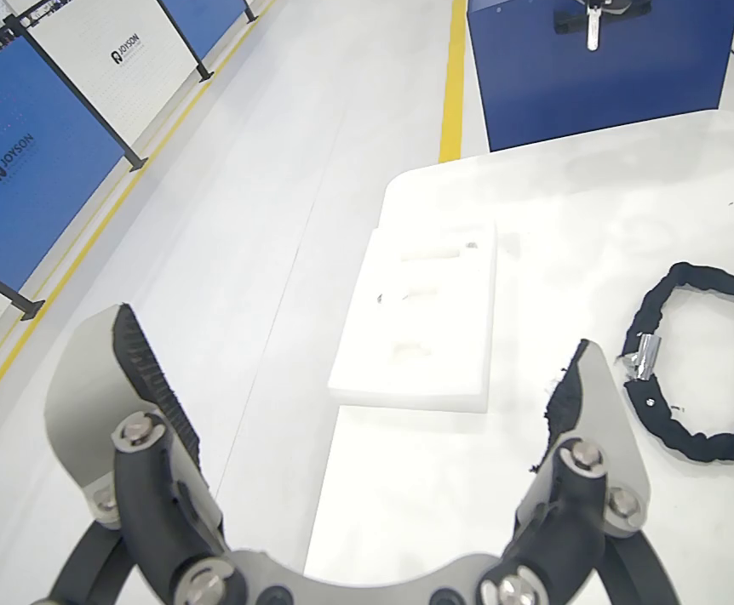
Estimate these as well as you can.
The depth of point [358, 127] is 2.33 metres.
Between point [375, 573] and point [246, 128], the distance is 3.05 metres.
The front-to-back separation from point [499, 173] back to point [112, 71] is 2.44 metres.
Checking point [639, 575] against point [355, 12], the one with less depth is point [639, 575].
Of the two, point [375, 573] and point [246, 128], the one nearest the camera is point [375, 573].
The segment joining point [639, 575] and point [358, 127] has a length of 2.49 metres.
